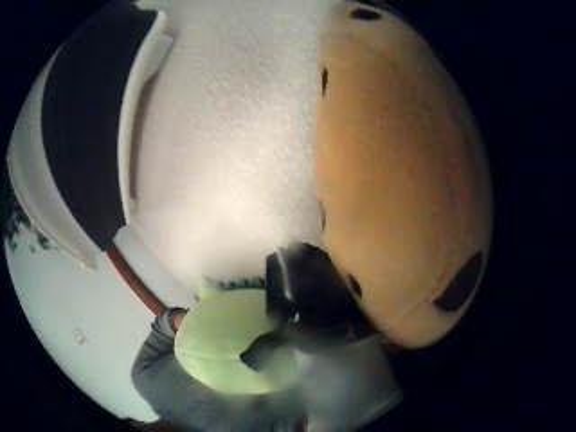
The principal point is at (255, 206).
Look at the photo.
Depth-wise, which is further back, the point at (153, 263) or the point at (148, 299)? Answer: The point at (153, 263).
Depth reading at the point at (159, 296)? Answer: 76.7 cm.
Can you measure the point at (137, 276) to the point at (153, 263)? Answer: 16.8 cm.
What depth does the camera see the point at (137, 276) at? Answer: 75.9 cm.
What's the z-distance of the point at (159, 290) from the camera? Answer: 79.3 cm.
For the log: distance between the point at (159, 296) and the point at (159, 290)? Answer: 4.1 cm.
